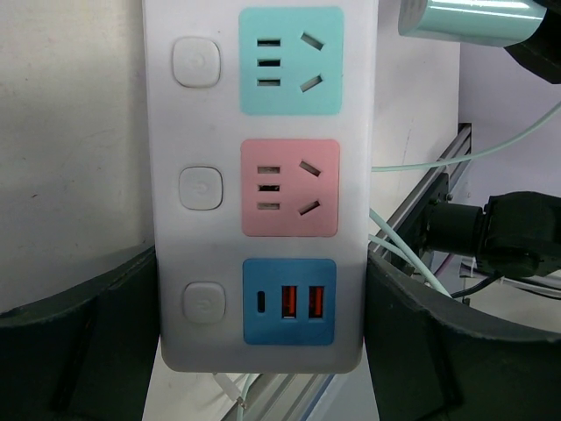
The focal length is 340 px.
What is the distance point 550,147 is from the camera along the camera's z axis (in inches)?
22.19

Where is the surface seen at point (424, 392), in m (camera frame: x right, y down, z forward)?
(0.034, 0.042, 0.079)

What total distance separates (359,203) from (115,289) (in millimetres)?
80

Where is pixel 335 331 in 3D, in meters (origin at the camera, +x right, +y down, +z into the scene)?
(0.020, 0.042, 0.122)

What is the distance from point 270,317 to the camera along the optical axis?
0.123 meters

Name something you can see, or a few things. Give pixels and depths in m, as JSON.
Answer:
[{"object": "white rectangular plastic power strip", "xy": [201, 124], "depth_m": 0.113}, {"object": "blue USB panel", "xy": [289, 301], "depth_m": 0.122}, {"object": "square pink socket", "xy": [291, 188], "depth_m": 0.115}, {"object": "square teal socket", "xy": [291, 60], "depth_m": 0.109}]

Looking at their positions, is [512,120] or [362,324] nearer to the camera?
[362,324]

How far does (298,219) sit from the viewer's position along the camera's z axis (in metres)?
0.117

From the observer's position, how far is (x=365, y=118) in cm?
11.2

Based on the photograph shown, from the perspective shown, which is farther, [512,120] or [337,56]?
[512,120]

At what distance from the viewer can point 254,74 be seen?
11.0cm

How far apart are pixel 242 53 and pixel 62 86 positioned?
62 mm

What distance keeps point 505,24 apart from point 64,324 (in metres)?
0.163

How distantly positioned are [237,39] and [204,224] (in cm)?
6.1

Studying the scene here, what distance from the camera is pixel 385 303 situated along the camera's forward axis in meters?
0.109

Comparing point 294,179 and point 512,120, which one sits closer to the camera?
point 294,179

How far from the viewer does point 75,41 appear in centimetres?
11.6

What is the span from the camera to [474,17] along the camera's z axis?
11.8cm
